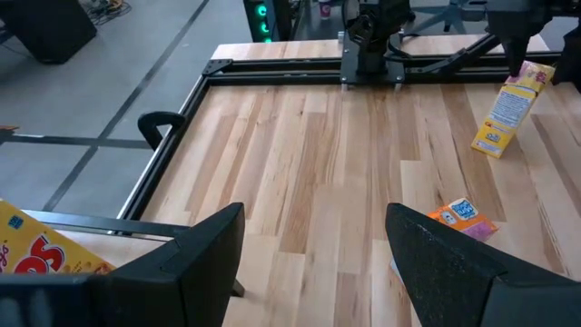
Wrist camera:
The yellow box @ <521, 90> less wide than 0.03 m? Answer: No
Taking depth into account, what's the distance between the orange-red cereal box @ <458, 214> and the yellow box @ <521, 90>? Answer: 0.220 m
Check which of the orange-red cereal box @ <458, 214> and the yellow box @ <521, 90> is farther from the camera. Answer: The yellow box
